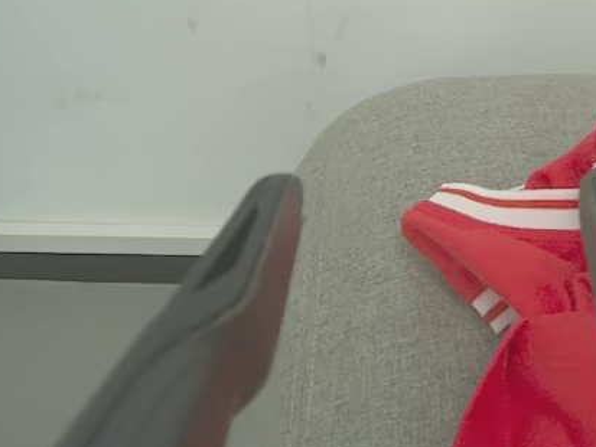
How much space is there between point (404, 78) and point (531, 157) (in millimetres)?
220

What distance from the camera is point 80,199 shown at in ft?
2.04

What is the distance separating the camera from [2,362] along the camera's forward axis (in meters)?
0.64

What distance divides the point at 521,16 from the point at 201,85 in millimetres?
234

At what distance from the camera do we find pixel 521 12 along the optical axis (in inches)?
17.56

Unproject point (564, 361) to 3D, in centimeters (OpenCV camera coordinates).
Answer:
(6.8, 3.6, 17.3)

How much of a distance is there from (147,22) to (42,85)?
0.331 ft

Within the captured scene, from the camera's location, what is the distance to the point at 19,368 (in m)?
0.64

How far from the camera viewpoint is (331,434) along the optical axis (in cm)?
23.0

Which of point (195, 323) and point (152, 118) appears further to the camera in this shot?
point (152, 118)

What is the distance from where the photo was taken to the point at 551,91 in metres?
0.34

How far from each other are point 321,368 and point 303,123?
0.31 m

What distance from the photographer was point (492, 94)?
344mm

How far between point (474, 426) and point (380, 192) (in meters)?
0.14

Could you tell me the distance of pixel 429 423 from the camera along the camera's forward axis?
0.704ft

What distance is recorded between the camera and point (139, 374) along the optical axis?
0.08 meters

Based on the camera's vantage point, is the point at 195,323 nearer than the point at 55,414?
Yes

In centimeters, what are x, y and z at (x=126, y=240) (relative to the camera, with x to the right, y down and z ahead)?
(-14.0, 1.2, 63.8)

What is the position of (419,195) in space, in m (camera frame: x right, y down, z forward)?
(0.050, -0.012, 0.288)

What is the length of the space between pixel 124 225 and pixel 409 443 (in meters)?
0.46
